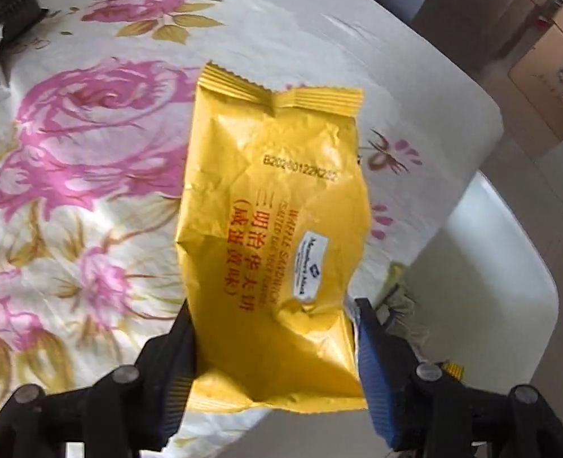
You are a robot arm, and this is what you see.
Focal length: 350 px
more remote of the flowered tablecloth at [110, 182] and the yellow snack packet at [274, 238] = The flowered tablecloth.
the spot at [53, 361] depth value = 14 centimeters.
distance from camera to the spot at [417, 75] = 29 centimeters.
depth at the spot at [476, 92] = 31 centimeters.
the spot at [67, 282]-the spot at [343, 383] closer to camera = The spot at [343, 383].
